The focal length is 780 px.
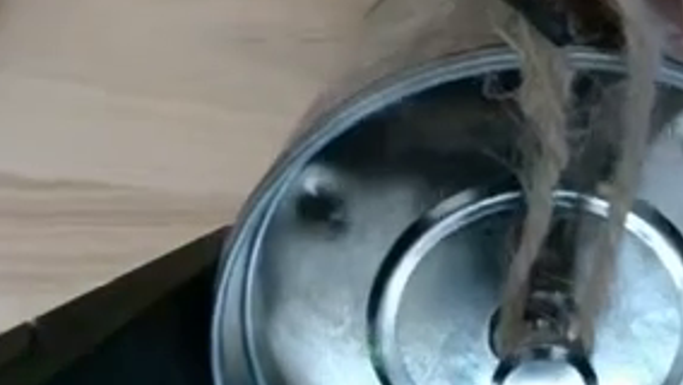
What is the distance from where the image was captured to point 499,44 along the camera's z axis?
0.261ft

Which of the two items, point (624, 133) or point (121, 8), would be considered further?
point (121, 8)

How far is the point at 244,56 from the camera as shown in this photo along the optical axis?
0.17m

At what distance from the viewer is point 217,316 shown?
0.279 ft

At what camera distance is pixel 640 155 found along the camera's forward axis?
0.08m

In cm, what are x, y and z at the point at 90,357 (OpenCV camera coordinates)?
(-2.1, 1.4, 7.4)

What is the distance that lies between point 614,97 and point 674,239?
0.058 ft

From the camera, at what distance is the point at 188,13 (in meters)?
0.17

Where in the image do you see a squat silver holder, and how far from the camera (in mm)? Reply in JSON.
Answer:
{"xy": [539, 350], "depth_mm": 86}

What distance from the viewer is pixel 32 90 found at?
182 mm

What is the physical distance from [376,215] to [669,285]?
33 millimetres

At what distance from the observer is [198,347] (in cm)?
9.1

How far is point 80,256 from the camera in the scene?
198mm

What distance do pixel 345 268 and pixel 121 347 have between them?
2.4cm

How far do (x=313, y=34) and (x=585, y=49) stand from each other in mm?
95

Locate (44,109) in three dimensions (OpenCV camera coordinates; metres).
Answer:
(-0.064, -0.019, 0.183)

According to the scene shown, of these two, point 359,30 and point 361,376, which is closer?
point 361,376
